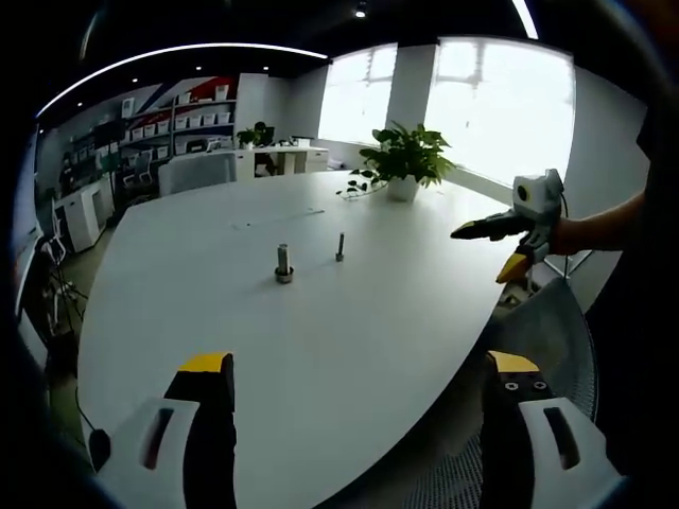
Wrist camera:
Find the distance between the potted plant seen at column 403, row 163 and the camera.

83.1cm

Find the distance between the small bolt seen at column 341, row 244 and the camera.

45.0cm

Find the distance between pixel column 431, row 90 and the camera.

207.7cm

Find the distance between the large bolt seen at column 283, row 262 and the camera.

36.3cm

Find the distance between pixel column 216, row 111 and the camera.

319.2cm

